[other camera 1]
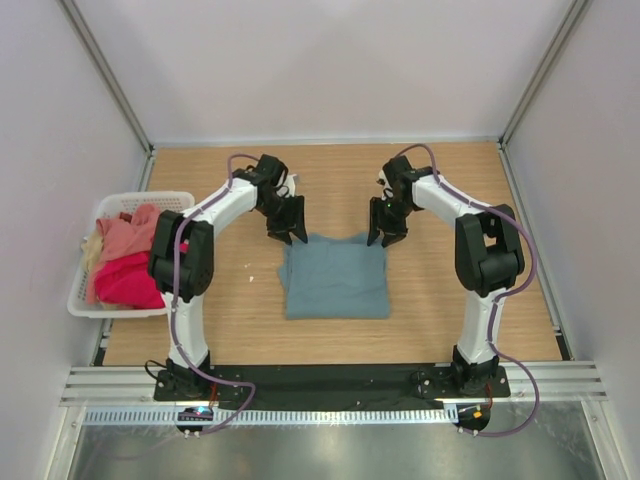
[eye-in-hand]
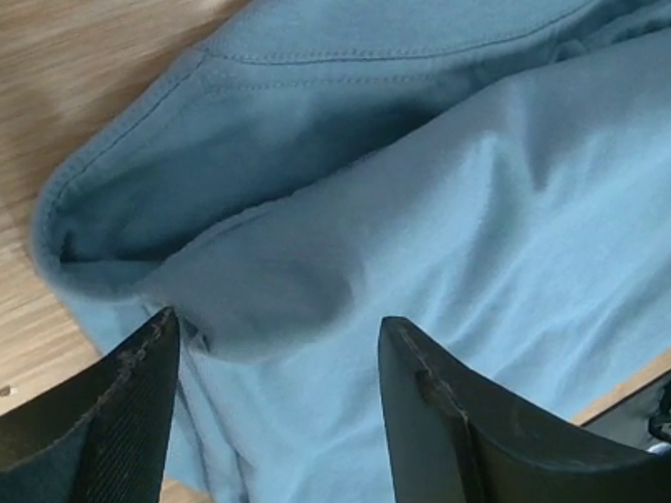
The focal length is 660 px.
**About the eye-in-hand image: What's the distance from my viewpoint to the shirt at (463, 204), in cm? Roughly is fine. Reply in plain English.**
The distance from the camera to the shirt at (463, 204) is 18 cm.

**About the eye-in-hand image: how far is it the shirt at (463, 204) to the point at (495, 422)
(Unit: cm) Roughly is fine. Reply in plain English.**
The direct distance between the shirt at (463, 204) and the point at (495, 422) works out to 10 cm.

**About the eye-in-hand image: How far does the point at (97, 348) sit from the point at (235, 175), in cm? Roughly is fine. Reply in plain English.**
The point at (235, 175) and the point at (97, 348) are 7 cm apart.

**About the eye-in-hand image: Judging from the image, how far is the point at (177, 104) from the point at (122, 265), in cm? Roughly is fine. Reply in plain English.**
The Euclidean distance from the point at (177, 104) to the point at (122, 265) measures 5 cm.

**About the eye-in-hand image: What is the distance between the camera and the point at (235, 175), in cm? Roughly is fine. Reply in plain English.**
The point at (235, 175) appears at a camera distance of 17 cm.

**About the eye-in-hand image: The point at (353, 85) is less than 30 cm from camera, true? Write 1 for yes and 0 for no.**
1

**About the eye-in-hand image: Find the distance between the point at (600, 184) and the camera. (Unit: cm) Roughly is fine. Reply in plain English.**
From the lens, the point at (600, 184) is about 20 cm away.

